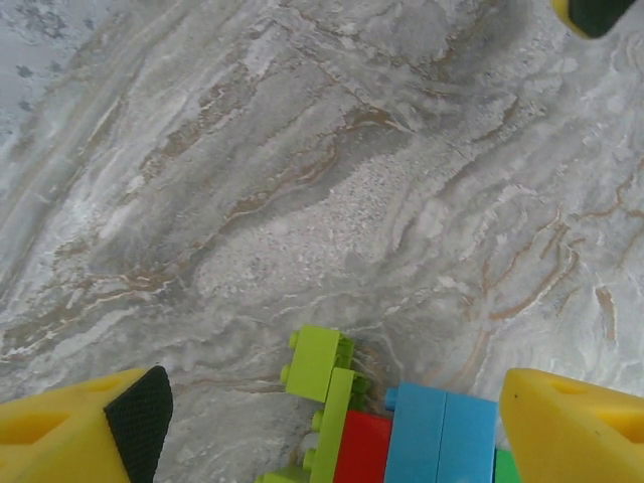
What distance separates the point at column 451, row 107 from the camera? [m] Approx. 0.247 m
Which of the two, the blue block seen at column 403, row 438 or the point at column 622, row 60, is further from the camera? The point at column 622, row 60
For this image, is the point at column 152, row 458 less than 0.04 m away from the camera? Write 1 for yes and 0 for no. 0
